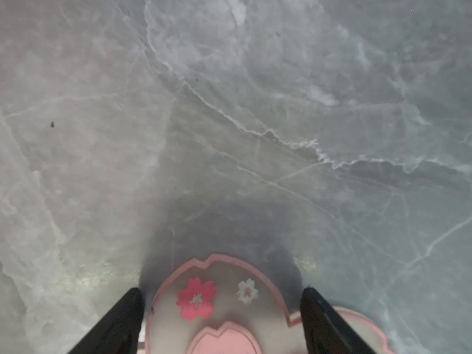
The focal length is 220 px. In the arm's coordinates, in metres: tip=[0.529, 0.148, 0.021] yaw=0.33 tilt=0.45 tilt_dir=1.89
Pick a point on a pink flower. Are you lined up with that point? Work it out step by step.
Pink flower: at (196, 296)
Where the gripper would land: (219, 295)
Offset right in the image ≈ -0.011 m
Offset up in the image ≈ -0.001 m
Image right, in the arm's axes = (cos(yaw), sin(yaw)) = (cos(0.33), sin(0.33)) = (0.946, 0.324)
Image up, in the arm's axes = (-sin(yaw), cos(yaw)) = (-0.324, 0.946)
Move = offset right * image right + offset up * image up = -0.011 * (0.946, 0.324) + (-0.001) * (-0.324, 0.946) = (-0.010, -0.005) m
Target = tip + move = (0.529, 0.148) + (-0.010, -0.005) = (0.519, 0.143) m
Length of the move = sqrt((-0.010)^2 + (-0.005)^2) = 0.011 m
Lined up (within 0.02 m)? 0.011 < 0.02, so yes
